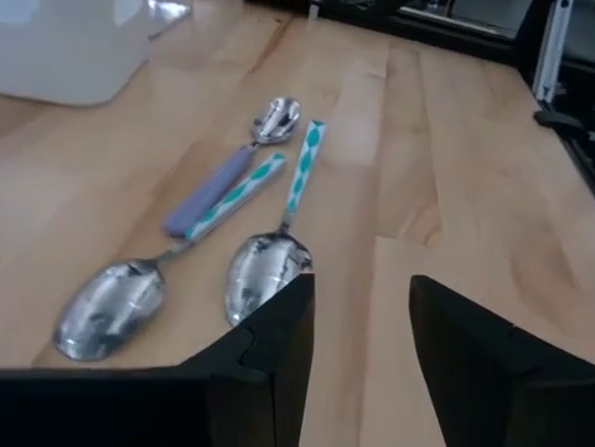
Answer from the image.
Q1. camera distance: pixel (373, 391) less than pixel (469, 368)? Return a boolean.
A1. False

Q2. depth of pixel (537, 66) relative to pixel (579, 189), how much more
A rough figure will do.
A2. The depth gap between pixel (579, 189) and the farther pixel (537, 66) is 16 cm.

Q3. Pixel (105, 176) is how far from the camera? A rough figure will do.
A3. In this image, the depth of pixel (105, 176) is roughly 26 cm.

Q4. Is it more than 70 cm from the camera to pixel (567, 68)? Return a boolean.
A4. False

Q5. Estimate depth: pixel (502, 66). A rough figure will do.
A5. Pixel (502, 66) appears at a camera distance of 55 cm.

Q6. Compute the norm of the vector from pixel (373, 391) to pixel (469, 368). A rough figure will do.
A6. The distance of pixel (373, 391) from pixel (469, 368) is about 12 cm.

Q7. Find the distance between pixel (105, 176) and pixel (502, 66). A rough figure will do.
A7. The Euclidean distance from pixel (105, 176) to pixel (502, 66) measures 54 cm.

